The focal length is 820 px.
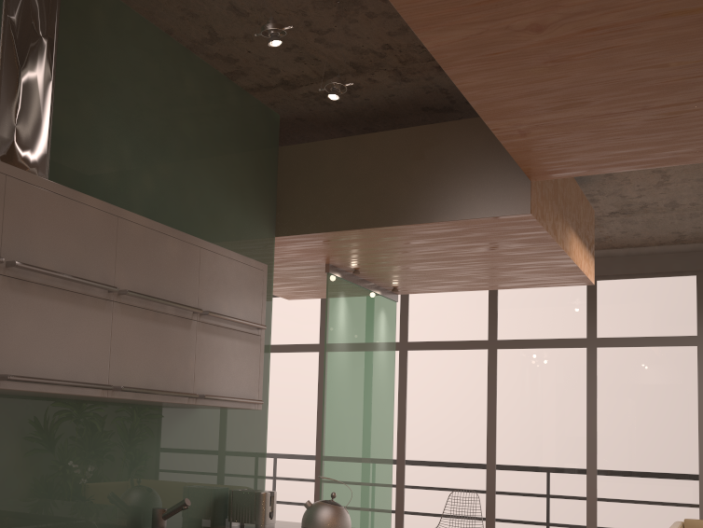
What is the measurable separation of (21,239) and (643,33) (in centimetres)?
220

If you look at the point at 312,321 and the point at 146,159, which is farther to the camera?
the point at 312,321

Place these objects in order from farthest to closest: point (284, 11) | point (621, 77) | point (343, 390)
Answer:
point (343, 390) > point (284, 11) > point (621, 77)

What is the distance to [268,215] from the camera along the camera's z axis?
5.05 m

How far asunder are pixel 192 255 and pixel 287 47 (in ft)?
4.42

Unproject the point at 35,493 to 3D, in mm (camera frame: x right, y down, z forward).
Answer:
(-1273, 922, 3182)

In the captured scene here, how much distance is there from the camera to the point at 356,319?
20.5 feet

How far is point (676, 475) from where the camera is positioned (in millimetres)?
7905

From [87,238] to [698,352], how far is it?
6690mm

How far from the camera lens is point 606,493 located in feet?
26.7

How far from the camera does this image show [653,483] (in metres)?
7.98

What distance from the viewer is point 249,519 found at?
14.0 feet

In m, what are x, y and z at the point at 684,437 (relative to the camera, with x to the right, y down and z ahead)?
(3.19, 1.66, 7.95)

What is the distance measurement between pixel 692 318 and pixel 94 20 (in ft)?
21.2

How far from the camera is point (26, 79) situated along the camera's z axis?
2960 mm

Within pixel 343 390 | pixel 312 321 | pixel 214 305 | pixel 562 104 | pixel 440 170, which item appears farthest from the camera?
pixel 312 321

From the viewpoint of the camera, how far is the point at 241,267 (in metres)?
4.02

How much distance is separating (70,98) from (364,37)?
1.50 meters

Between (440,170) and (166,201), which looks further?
(440,170)

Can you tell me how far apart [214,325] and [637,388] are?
5713mm

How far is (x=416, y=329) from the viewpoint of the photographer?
931 cm

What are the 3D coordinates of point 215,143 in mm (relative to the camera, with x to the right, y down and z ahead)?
(-747, -658, 4577)

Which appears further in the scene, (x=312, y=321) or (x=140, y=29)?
(x=312, y=321)
